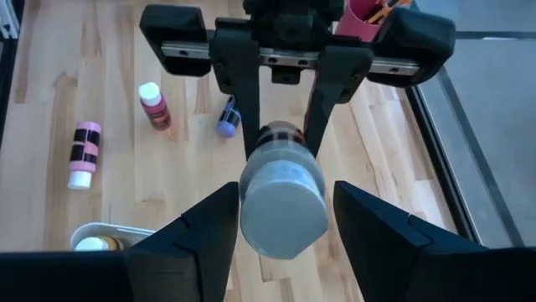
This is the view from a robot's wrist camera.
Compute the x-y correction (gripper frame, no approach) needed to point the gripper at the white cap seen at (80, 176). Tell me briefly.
The gripper should go 27.6 cm left and 11.7 cm down.
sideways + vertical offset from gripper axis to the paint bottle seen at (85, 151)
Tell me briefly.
You'd move 27.6 cm left and 8.7 cm down.
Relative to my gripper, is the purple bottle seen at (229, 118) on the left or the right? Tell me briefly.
Left, as far as I can tell.
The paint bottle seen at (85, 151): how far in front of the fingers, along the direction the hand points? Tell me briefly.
27.2 cm or so.
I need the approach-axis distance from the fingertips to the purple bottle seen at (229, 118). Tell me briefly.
About 34.4 cm along the axis.
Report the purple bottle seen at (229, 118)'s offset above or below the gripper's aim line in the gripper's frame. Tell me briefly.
Move the gripper 5.7 cm down.
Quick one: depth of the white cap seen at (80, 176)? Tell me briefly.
Roughly 38.5 cm.
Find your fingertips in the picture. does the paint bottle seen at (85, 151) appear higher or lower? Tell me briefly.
The paint bottle seen at (85, 151) is higher in the picture.
